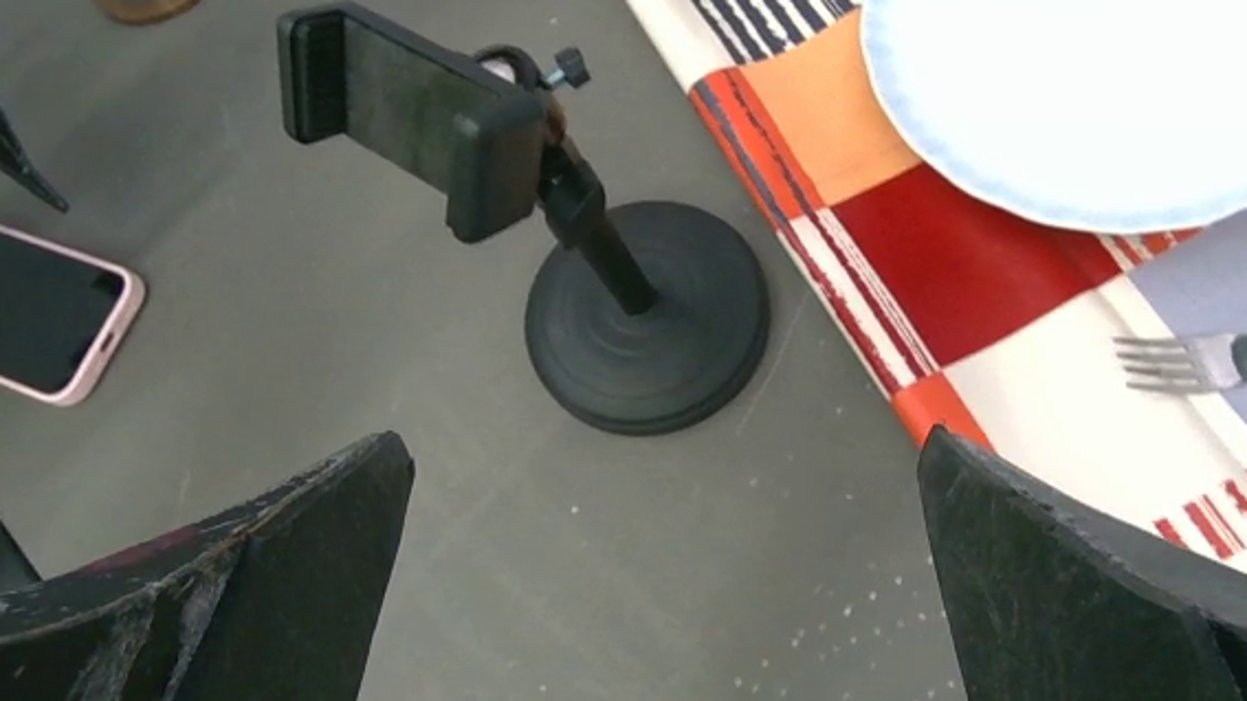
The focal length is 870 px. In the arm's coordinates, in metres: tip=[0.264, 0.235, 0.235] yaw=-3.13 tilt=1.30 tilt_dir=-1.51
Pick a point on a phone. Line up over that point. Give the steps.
Phone: pixel (58, 306)
Going straight down, the gripper lands at: (749, 604)
Error right in the image ~ -0.353 m
Error up in the image ~ 0.151 m
Image right, in the arm's axes = (cos(yaw), sin(yaw)) = (cos(-3.13), sin(-3.13)) = (-1.000, -0.012)
Image up, in the arm's axes = (-sin(yaw), cos(yaw)) = (0.012, -1.000)
Move = error right * image right + error up * image up = -0.353 * (-1.000, -0.012) + 0.151 * (0.012, -1.000) = (0.355, -0.147) m
Goal = tip + move = (0.264, 0.235) + (0.355, -0.147) = (0.619, 0.088) m
Length of the move = sqrt(0.355**2 + (-0.147)**2) = 0.384 m
Lined up before moving (within 0.02 m)? 0.384 >= 0.02, so no
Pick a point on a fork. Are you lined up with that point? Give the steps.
Fork: pixel (1206, 361)
Going straight down, the gripper lands at: (749, 604)
Error right in the image ~ 0.192 m
Error up in the image ~ 0.092 m
Image right, in the arm's axes = (cos(yaw), sin(yaw)) = (cos(-3.13), sin(-3.13)) = (-1.000, -0.012)
Image up, in the arm's axes = (-sin(yaw), cos(yaw)) = (0.012, -1.000)
Move = error right * image right + error up * image up = 0.192 * (-1.000, -0.012) + 0.092 * (0.012, -1.000) = (-0.191, -0.094) m
Goal = tip + move = (0.264, 0.235) + (-0.191, -0.094) = (0.073, 0.141) m
Length of the move = sqrt((-0.191)**2 + (-0.094)**2) = 0.213 m
Lined up (within 0.02 m)? 0.213 >= 0.02, so no
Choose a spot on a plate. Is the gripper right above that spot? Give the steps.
Plate: pixel (1118, 36)
Going straight down, the gripper lands at: (749, 604)
Error right in the image ~ 0.182 m
Error up in the image ~ 0.249 m
Image right, in the arm's axes = (cos(yaw), sin(yaw)) = (cos(-3.13), sin(-3.13)) = (-1.000, -0.012)
Image up, in the arm's axes = (-sin(yaw), cos(yaw)) = (0.012, -1.000)
Move = error right * image right + error up * image up = 0.182 * (-1.000, -0.012) + 0.249 * (0.012, -1.000) = (-0.179, -0.251) m
Goal = tip + move = (0.264, 0.235) + (-0.179, -0.251) = (0.085, -0.016) m
Length of the move = sqrt((-0.179)**2 + (-0.251)**2) = 0.308 m
Lined up (within 0.02 m)? 0.308 >= 0.02, so no
